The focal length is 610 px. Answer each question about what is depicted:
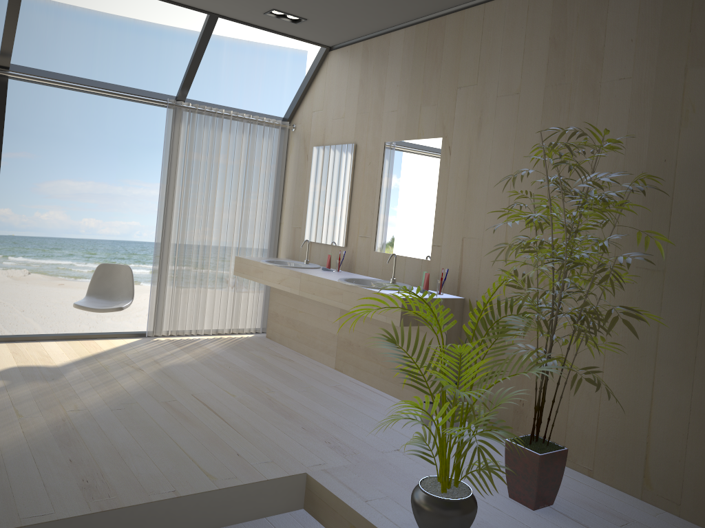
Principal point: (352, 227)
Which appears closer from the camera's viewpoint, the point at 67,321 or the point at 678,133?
the point at 678,133

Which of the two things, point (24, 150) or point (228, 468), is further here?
point (24, 150)

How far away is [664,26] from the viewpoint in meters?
3.01

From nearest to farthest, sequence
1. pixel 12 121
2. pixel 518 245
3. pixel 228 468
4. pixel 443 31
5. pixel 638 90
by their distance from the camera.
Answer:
pixel 518 245 < pixel 228 468 < pixel 638 90 < pixel 443 31 < pixel 12 121

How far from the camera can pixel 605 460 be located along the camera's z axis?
10.2 ft

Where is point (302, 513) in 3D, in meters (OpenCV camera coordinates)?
(-0.23, 1.33, 2.84)

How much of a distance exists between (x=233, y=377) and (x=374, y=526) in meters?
2.17

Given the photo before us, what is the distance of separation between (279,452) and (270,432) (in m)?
0.28

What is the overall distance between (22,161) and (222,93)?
4.90 meters

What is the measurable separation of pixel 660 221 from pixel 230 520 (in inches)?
95.8

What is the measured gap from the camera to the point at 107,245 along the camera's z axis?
14.7 meters

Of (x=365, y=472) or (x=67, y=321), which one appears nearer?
(x=365, y=472)

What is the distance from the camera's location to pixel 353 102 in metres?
5.18

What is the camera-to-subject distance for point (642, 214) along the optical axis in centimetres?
304

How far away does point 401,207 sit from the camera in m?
4.58

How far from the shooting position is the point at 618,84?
3192 millimetres

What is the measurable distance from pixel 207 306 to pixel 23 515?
11.1 feet

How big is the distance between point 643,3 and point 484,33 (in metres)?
1.09

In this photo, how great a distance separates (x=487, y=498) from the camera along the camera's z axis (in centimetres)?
279

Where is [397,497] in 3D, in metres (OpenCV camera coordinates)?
(0.20, 1.21, 2.72)

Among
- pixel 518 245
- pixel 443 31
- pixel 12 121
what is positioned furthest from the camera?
pixel 12 121

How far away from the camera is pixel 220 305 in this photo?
572 cm

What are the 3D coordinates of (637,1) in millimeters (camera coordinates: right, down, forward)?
(1467, -1165, 3140)
